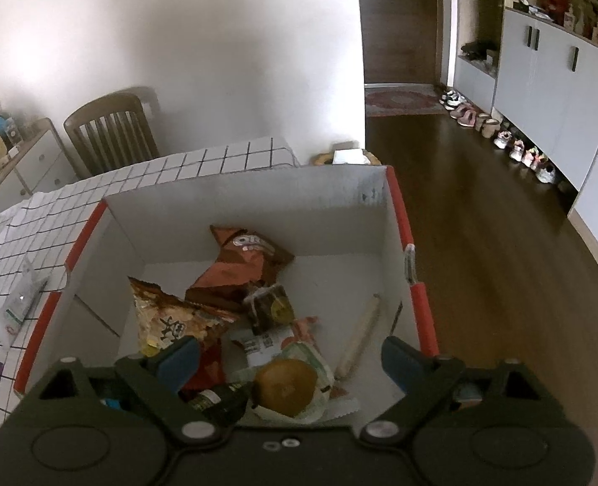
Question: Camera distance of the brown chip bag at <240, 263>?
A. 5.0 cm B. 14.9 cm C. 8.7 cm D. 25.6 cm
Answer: D.

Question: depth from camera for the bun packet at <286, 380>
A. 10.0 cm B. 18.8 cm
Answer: B.

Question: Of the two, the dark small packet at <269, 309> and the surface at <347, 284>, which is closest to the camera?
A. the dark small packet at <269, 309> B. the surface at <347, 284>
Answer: A.

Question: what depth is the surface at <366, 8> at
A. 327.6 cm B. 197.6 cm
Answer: B.

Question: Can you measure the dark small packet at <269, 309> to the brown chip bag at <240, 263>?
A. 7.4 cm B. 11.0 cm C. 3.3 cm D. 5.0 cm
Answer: D.

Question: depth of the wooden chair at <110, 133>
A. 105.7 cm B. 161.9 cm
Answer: A.

